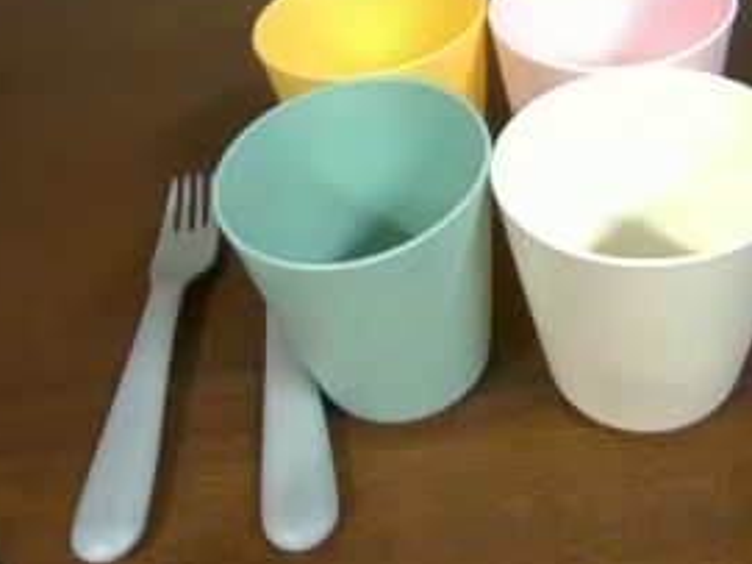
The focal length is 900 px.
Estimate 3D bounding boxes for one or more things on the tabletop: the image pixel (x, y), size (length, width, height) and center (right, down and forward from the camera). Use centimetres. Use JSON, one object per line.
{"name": "green cup", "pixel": [359, 215], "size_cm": [7.6, 7.1, 8.4], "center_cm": [0.2, -0.2, 27.1]}

